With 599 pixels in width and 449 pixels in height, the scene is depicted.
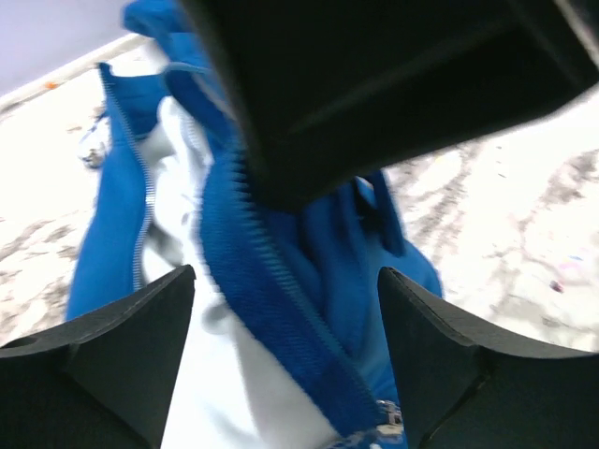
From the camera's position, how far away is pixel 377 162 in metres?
0.08

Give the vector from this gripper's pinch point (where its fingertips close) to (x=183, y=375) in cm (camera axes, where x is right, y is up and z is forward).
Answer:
(-9.3, -10.4, 15.7)

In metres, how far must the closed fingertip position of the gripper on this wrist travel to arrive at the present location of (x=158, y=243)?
0.21

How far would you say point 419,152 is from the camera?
0.07 meters

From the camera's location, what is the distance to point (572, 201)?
0.36 m

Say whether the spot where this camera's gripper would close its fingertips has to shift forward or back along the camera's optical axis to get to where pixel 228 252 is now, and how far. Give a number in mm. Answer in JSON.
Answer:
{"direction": "back", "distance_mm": 58}

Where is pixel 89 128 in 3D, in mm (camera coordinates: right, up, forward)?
(-264, 124, 449)

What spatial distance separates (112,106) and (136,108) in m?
0.08

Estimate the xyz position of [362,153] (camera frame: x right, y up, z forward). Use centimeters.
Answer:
(1.3, 1.7, 8.2)

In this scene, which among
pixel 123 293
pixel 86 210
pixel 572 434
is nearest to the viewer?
pixel 572 434

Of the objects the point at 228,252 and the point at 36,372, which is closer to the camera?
the point at 36,372

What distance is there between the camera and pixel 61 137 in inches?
17.60

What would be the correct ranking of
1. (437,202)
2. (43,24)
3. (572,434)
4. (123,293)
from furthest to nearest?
1. (43,24)
2. (437,202)
3. (123,293)
4. (572,434)

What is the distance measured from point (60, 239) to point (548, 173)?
51.3 centimetres

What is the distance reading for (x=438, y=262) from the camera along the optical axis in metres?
0.34

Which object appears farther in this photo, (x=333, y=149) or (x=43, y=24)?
(x=43, y=24)

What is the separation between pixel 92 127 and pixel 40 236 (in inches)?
5.82

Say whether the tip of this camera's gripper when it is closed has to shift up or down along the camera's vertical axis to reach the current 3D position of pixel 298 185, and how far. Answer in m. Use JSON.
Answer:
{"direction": "up", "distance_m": 0.030}

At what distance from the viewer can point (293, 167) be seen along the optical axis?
8.8 cm

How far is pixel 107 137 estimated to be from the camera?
0.44 meters

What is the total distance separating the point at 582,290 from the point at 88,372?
381mm

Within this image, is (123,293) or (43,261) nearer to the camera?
(123,293)

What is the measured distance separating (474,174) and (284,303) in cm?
34.5

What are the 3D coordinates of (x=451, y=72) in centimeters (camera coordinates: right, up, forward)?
(2.5, 2.7, 6.2)

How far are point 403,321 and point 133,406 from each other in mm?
80

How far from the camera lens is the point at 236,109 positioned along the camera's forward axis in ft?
0.23

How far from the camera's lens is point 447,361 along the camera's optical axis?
0.263 ft
